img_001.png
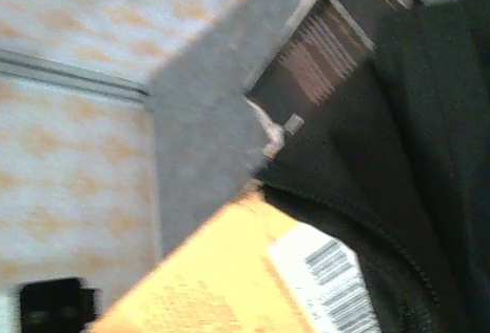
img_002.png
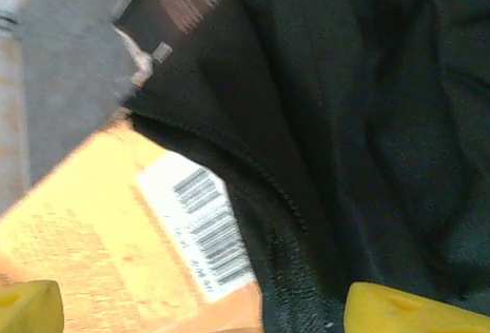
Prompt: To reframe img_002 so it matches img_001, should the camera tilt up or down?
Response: up

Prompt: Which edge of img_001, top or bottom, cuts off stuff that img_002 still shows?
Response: bottom

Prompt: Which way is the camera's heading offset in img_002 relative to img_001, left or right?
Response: right

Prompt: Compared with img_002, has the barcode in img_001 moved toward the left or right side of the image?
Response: right

